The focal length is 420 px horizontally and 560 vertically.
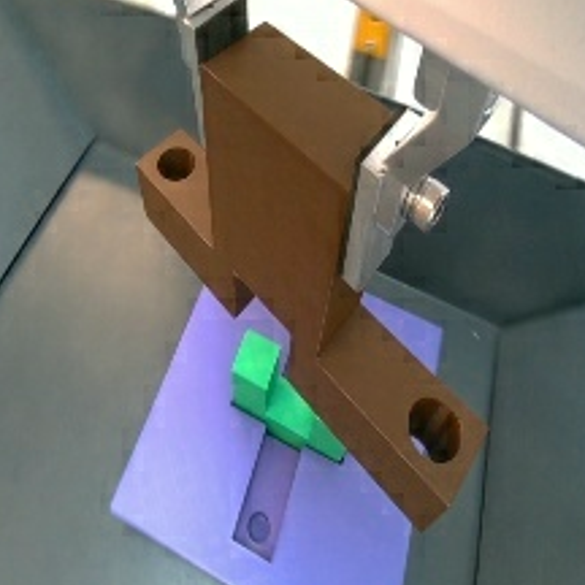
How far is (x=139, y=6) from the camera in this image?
0.427 m

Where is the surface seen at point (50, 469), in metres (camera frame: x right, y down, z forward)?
(-0.231, 0.127, 0.390)

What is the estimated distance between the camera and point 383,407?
0.542 feet

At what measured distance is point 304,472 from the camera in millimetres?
359

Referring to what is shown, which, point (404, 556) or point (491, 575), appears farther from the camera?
point (491, 575)

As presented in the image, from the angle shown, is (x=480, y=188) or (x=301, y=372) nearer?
(x=301, y=372)

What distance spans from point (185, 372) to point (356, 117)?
29.7cm

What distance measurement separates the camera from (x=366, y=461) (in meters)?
0.178

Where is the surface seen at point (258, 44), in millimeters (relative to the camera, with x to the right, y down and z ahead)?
(-11, -62, 138)

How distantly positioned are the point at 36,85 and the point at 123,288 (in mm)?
227

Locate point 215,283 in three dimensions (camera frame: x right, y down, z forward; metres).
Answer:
(-0.038, -0.004, 0.207)

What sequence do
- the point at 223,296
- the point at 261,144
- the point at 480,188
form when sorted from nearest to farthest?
the point at 261,144, the point at 223,296, the point at 480,188

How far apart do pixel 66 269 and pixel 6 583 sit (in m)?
0.240

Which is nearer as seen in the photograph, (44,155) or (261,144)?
(261,144)

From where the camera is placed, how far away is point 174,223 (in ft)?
0.690

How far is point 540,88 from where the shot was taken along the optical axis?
6.5 centimetres

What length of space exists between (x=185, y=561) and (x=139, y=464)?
3.25 inches

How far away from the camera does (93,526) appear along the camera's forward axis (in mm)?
376

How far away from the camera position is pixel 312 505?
0.351m

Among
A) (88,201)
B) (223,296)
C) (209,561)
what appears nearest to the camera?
(223,296)

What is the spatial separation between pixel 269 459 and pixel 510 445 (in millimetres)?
232

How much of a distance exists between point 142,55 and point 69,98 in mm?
137

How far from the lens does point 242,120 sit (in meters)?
0.131
